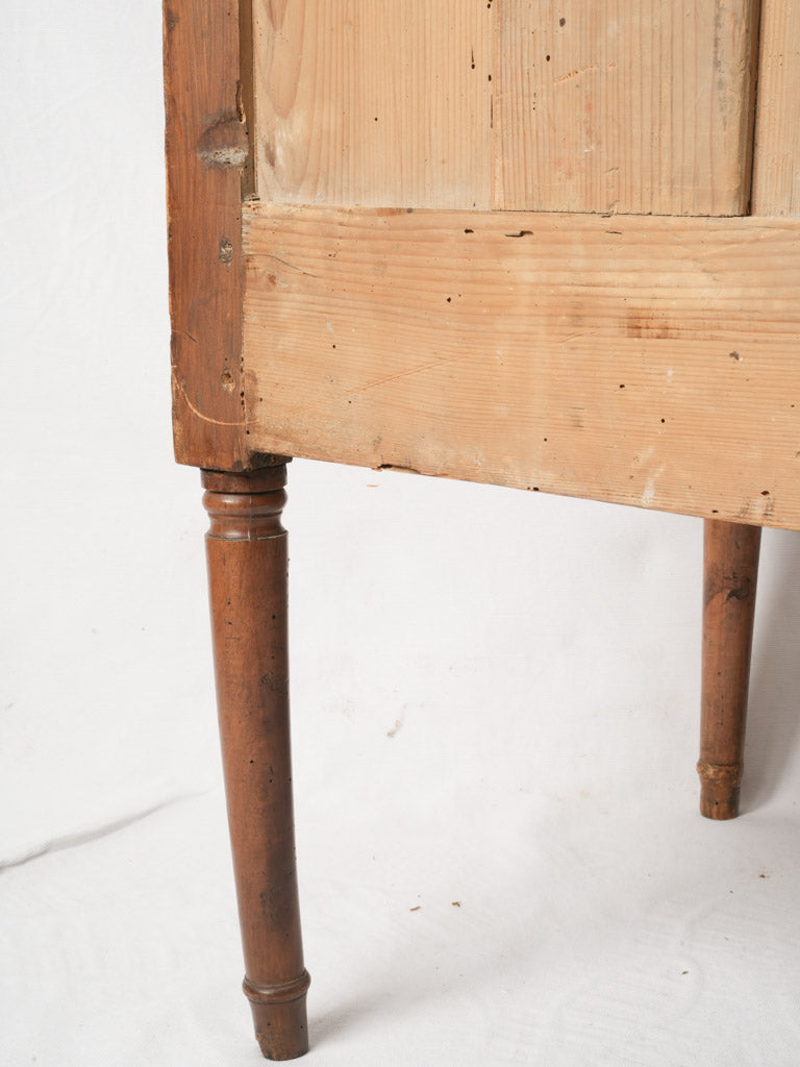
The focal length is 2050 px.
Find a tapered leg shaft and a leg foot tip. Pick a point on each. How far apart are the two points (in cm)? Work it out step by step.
Tapered leg shaft: pixel (258, 743), depth: about 107.6 cm
Leg foot tip: pixel (279, 1021), depth: about 111.6 cm
Difference across the image: about 15.6 cm
Depth difference = 111.6 - 107.6 = 4.0 cm
Total distance = sqrt(difference across the image^2 + depth difference^2) = sqrt(15.6^2 + 4.0^2) = 16.1 cm
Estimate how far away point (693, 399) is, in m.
0.879
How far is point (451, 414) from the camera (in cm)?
94.9
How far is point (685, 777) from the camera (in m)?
1.480
